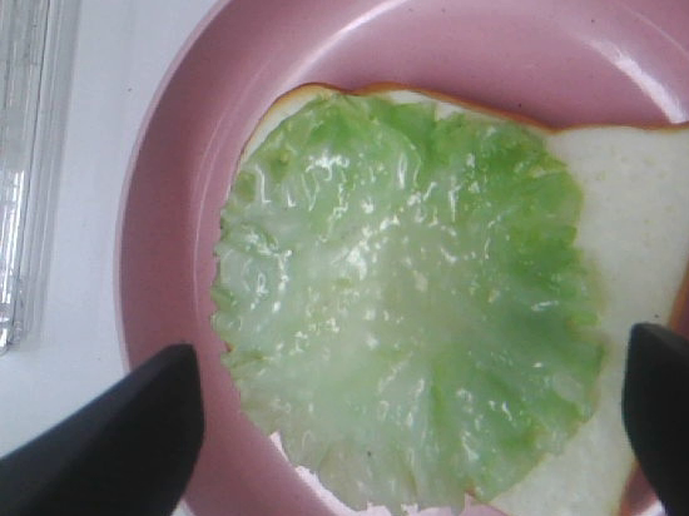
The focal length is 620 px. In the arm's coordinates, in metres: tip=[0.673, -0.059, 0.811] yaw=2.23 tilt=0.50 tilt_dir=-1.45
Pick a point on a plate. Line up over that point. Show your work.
Plate: pixel (564, 33)
Where the gripper would land: (469, 322)
Offset right in the image ≈ 0.015 m
Offset up in the image ≈ 0.077 m
Image right, in the arm's axes = (cos(yaw), sin(yaw)) = (cos(2.23), sin(2.23)) = (-0.612, 0.790)
Image up, in the arm's axes = (-sin(yaw), cos(yaw)) = (-0.790, -0.612)
Move = offset right × image right + offset up × image up = 0.015 × (-0.612, 0.790) + 0.077 × (-0.790, -0.612) = (-0.070, -0.035) m
New position = tip + move = (0.673, -0.059) + (-0.070, -0.035) = (0.603, -0.094) m
Length of the move = √((-0.070)² + (-0.035)²) = 0.078 m
Lined up to begin with (within 0.02 m)? 0.078 ≥ 0.02, so no
